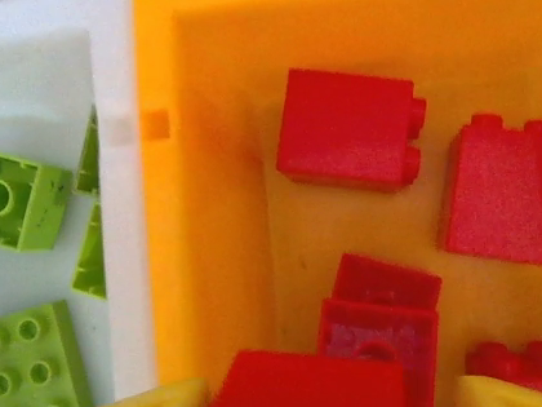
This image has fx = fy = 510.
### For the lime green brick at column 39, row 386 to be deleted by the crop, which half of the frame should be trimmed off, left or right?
left

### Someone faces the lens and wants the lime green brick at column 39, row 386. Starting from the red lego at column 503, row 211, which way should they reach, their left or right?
right

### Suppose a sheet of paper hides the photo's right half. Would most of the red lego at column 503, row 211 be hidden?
yes

